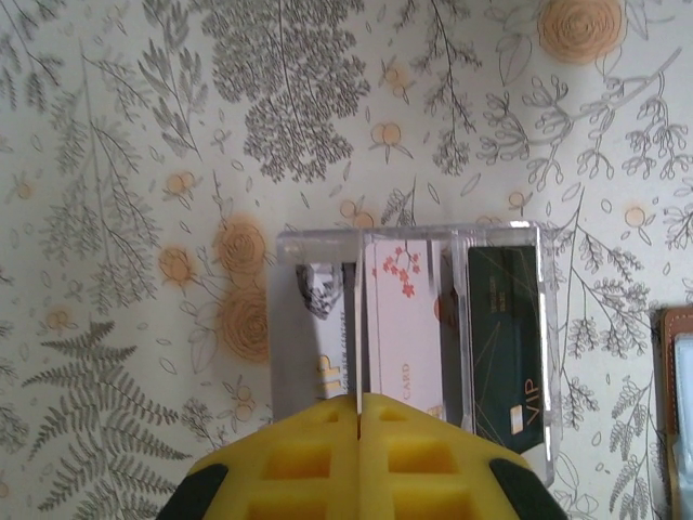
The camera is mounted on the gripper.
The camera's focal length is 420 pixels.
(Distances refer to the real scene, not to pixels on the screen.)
Prompt: Based on this photo, what's the distance between the spot at column 343, row 43 and the spot at column 135, row 205?
Response: 5.7 inches.

Prompt: For the spot at column 162, row 436 and the spot at column 353, row 414, how much farther from the camera is the first?
Response: 6.0 inches.

Prompt: Checking: how far is the spot at column 240, row 134 from my camera right now?
Response: 9.0 inches.

